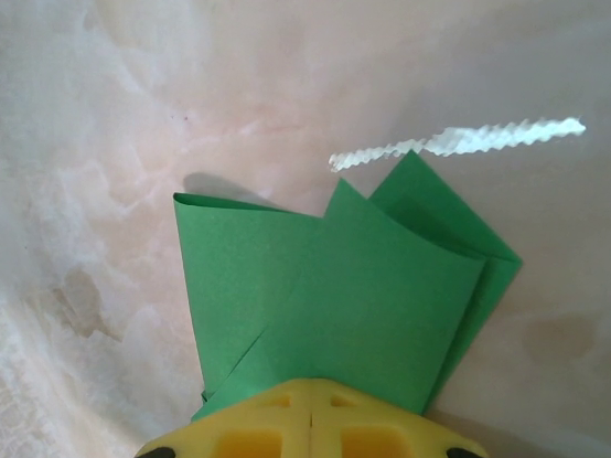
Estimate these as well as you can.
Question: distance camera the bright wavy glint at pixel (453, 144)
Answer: 5.9 centimeters

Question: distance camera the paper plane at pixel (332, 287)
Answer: 8.0 centimeters

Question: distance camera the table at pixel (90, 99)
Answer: 11.1 centimeters

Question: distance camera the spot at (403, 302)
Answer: 7.1 centimeters

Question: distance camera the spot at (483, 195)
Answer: 5.9 centimeters

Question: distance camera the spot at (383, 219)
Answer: 6.9 centimeters

